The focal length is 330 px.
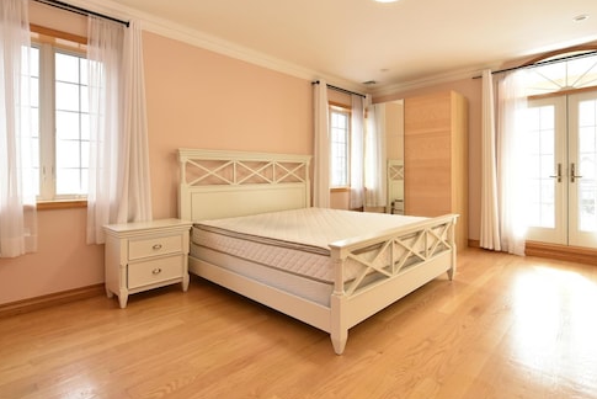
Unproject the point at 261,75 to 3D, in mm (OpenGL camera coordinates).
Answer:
(-472, 1676, -4389)

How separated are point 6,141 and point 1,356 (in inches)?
60.5

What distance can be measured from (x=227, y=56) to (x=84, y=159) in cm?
195

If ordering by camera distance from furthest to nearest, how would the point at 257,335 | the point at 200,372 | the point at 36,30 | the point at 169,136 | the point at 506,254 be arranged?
the point at 506,254 > the point at 169,136 > the point at 36,30 > the point at 257,335 > the point at 200,372

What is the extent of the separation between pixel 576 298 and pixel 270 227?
113 inches

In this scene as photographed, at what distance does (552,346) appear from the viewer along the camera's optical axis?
2.05 meters

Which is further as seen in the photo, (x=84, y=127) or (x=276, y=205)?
(x=276, y=205)

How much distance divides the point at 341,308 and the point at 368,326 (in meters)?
0.54

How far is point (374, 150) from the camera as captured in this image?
5.79 meters

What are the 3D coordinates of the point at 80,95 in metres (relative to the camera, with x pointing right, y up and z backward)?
(-1.96, 0.96, -3.12)

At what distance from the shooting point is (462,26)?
3300 mm

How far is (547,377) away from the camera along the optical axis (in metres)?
1.75

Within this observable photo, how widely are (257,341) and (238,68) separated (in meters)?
3.23

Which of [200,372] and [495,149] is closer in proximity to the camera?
[200,372]

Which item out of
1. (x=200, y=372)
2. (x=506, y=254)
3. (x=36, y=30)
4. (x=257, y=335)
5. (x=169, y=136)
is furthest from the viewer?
(x=506, y=254)

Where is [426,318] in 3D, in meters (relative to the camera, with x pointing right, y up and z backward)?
(1.02, -0.93, -2.54)

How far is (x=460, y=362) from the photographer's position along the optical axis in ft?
6.37

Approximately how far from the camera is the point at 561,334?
2.19m

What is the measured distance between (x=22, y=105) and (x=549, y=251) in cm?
591

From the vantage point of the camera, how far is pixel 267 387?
5.97 feet

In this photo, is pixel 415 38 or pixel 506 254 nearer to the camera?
pixel 415 38

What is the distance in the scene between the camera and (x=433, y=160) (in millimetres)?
4631

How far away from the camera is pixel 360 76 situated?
17.1ft
